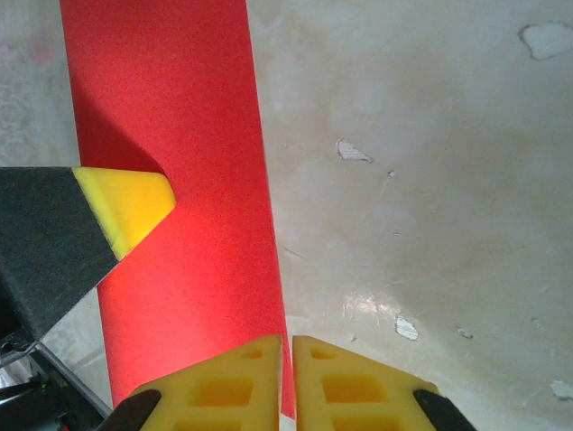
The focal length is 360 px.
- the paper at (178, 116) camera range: 14.7 cm.
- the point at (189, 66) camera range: 14.0 cm.
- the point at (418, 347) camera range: 10.3 cm.
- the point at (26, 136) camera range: 31.8 cm.
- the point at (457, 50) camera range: 8.4 cm.
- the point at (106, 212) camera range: 12.3 cm.
